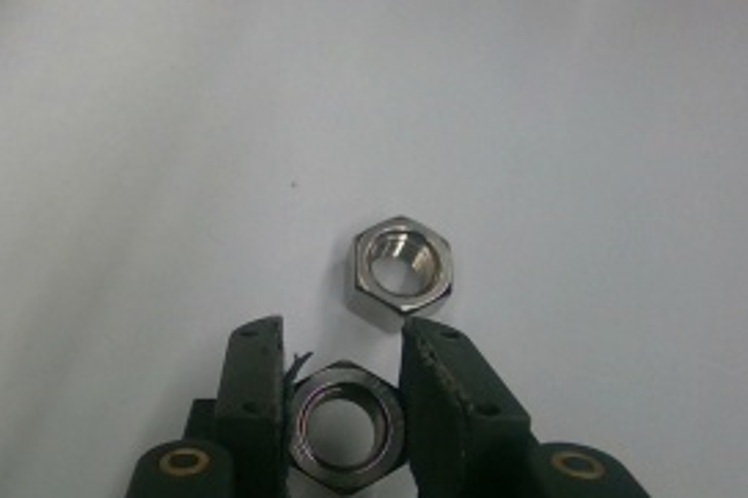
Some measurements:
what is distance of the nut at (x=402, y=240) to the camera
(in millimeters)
Estimated at 129 mm.
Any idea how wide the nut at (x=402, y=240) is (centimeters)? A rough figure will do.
It measures about 2 cm.
